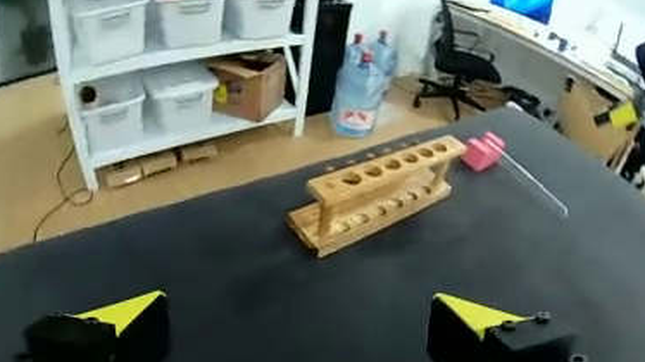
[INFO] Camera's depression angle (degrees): 37 degrees
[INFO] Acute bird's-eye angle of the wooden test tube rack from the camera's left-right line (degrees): 34 degrees
